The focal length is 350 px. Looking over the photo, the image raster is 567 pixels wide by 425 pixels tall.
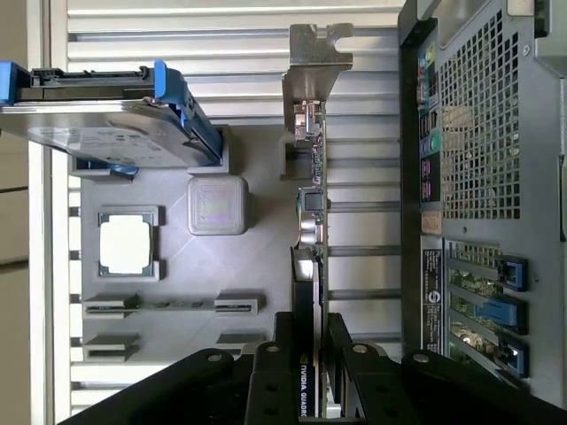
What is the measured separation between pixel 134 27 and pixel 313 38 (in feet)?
0.844

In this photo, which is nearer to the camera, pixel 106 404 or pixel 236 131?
pixel 106 404

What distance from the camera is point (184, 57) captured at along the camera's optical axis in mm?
315

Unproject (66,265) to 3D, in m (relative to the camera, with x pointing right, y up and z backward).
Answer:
(-0.196, -0.044, -0.314)

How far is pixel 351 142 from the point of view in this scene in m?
0.314

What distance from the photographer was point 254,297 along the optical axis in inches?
11.51

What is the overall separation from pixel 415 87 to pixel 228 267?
8.68 inches

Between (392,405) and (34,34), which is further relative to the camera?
(34,34)

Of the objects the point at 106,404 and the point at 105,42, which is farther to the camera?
the point at 105,42

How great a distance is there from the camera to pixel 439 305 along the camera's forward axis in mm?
292

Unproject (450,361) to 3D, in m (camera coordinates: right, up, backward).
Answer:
(0.052, -0.045, -0.107)

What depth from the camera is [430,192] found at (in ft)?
0.900

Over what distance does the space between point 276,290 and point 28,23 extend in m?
0.331

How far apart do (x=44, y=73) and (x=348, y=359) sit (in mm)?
180

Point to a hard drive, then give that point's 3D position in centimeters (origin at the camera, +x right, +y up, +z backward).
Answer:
(107, 133), at (-10.0, 4.7, -19.7)

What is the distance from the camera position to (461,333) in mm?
267

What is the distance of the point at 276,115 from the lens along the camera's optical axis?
0.315 metres

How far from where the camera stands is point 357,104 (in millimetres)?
313
